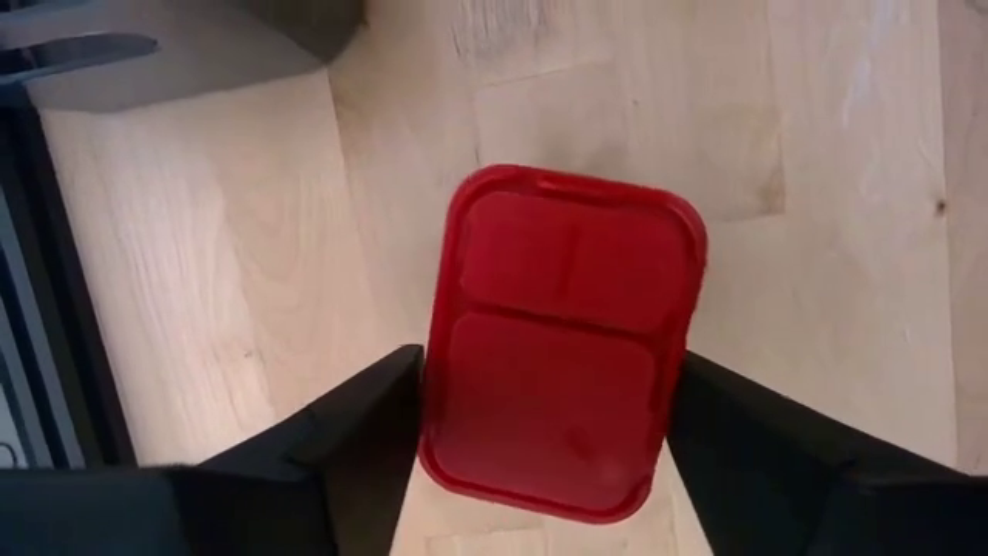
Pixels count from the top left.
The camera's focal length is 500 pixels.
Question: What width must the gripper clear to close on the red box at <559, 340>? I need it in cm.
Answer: Best guess: 4.6cm.

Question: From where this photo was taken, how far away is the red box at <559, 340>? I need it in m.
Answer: 0.090m from the camera.

